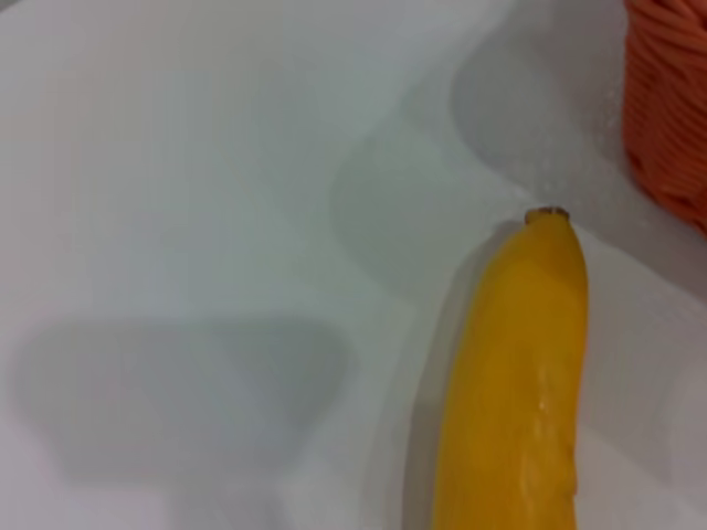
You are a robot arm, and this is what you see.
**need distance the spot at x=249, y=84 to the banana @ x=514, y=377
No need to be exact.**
15 cm

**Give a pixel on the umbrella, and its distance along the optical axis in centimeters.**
not in view

